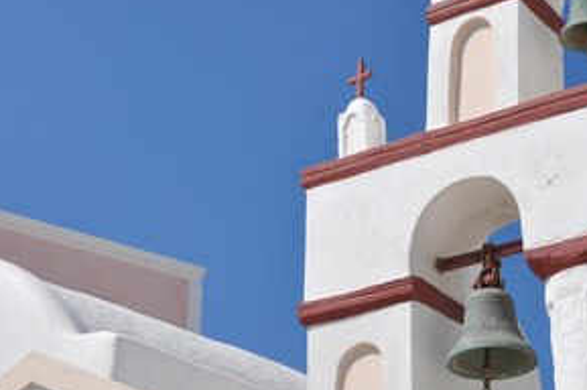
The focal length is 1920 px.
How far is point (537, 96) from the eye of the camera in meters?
7.61

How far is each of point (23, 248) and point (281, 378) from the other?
2.64 m

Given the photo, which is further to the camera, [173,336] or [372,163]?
[173,336]

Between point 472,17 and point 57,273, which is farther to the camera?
point 57,273

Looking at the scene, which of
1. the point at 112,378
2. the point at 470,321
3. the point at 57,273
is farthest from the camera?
the point at 57,273

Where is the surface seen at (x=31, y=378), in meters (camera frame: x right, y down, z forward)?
(-1.10, 0.78, 8.21)

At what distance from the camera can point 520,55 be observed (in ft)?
24.9

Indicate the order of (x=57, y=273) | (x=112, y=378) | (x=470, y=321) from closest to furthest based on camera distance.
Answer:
(x=470, y=321) → (x=112, y=378) → (x=57, y=273)

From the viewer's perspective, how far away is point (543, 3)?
7.86 meters

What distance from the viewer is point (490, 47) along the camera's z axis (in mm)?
7760

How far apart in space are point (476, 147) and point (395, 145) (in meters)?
0.37

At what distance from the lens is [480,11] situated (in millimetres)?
7822

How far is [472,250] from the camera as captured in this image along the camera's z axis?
7.53m

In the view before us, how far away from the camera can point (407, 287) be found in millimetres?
7285

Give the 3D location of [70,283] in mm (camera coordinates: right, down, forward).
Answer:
(-1432, 567, 12456)

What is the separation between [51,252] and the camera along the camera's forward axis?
12451 mm

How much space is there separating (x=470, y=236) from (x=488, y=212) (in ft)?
0.40

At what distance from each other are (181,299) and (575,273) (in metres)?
6.24

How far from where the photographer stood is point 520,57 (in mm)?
7599

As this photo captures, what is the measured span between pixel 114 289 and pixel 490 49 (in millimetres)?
5367

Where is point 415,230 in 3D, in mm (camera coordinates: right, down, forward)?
(469, 137, 7384)

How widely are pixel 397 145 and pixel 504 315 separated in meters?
0.88

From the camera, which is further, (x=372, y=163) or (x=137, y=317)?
(x=137, y=317)
